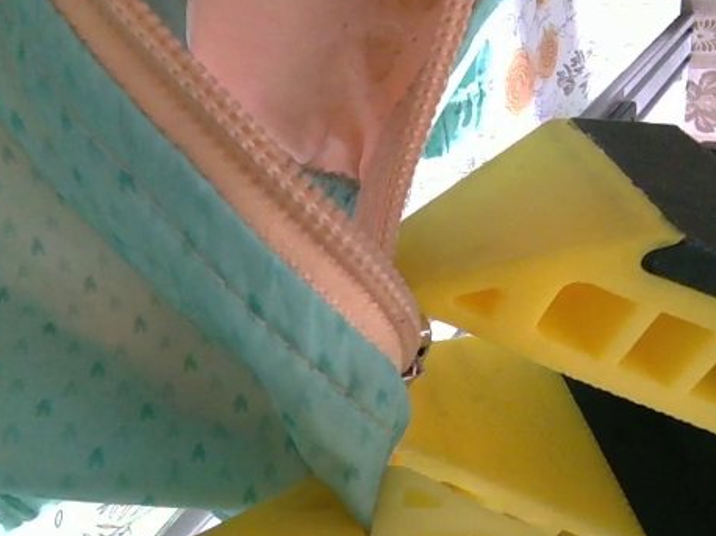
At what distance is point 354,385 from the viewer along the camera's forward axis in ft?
0.228

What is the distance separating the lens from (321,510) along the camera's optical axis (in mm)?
76

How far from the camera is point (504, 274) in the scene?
78 mm

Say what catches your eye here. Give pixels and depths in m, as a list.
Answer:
- orange zipper (294, 200): 0.063 m

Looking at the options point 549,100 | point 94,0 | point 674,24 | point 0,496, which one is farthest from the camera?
point 674,24

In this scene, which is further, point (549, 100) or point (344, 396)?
point (549, 100)

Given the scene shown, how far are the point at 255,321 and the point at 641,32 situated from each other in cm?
52.9

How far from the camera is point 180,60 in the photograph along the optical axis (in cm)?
6.1

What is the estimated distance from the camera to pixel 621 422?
12.6 cm

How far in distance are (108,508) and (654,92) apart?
22.19 inches

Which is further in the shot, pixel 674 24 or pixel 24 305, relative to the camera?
pixel 674 24

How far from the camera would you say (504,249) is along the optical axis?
0.259 ft

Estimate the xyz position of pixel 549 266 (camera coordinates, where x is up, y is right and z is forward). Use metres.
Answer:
(0.000, 0.024, 0.076)

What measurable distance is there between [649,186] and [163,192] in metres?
0.061

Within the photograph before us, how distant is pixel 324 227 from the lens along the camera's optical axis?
0.210 feet

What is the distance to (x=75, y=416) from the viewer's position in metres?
0.112

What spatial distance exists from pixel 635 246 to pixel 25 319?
102mm

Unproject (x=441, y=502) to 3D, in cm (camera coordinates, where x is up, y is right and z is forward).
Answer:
(-3.0, 1.1, 7.8)
